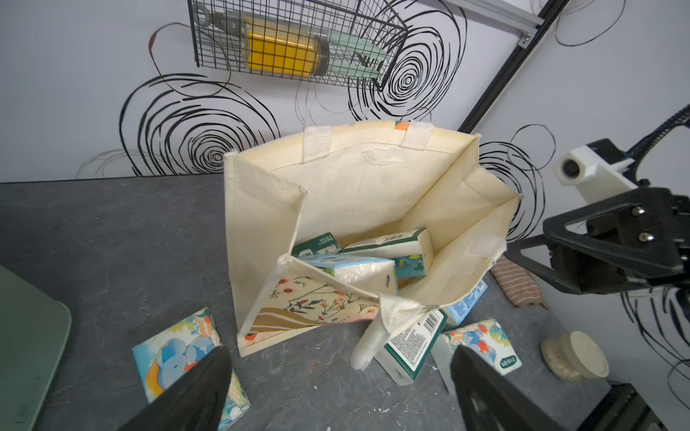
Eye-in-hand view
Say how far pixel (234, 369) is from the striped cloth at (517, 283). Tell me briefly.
The segment joining pixel (234, 369) and the striped cloth at (517, 283) has a length of 666 millimeters.

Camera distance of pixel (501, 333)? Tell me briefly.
From the lens, pixel (501, 333) is about 470 millimeters away.

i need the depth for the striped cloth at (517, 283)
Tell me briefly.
The distance from the camera to the striped cloth at (517, 283) is 619 millimeters.

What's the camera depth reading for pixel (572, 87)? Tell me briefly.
The camera is separated from pixel (572, 87) by 581 millimeters.

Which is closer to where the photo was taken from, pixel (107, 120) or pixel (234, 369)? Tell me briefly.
Depth-wise, of pixel (107, 120) and pixel (234, 369), the nearer is pixel (234, 369).

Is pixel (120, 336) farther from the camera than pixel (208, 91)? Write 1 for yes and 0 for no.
0

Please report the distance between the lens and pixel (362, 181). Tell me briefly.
The distance between the lens and pixel (362, 181) is 371 millimeters.

